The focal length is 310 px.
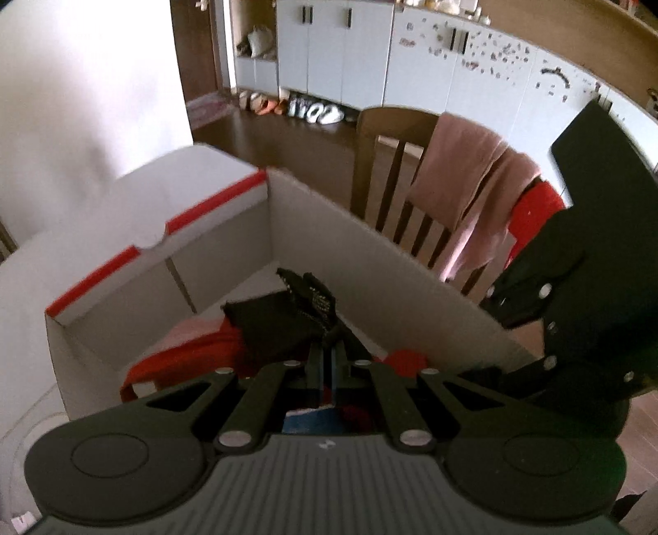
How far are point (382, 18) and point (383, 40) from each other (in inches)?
5.89

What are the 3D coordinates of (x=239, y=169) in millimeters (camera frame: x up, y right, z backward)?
(152, -126, -419)

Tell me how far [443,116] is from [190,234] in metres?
0.499

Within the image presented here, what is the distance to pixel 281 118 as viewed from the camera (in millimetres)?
2174

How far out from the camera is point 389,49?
4.680 feet

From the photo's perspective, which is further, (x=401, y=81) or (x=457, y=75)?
(x=401, y=81)

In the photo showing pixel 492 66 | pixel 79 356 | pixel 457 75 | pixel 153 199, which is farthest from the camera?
pixel 457 75

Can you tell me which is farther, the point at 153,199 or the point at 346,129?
the point at 346,129

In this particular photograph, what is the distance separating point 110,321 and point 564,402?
0.281m

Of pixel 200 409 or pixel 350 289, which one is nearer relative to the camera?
pixel 200 409

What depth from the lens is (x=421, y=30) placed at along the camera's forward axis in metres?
1.222

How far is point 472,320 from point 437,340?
0.124 ft

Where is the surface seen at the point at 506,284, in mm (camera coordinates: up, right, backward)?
(-6, 112, -169)

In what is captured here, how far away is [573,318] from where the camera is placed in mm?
106

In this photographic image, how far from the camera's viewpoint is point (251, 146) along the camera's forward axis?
190.0cm

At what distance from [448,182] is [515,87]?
1199 mm

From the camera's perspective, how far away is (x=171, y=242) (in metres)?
0.202

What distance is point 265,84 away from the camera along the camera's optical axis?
226.6 centimetres

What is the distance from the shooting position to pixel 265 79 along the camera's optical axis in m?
2.206

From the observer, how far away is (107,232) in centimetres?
33.7

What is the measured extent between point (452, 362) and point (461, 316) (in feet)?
0.151

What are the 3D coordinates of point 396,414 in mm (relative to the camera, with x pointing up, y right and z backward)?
(-34, 17, -68)

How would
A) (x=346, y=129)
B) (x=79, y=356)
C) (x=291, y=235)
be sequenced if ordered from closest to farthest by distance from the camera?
(x=79, y=356) < (x=291, y=235) < (x=346, y=129)
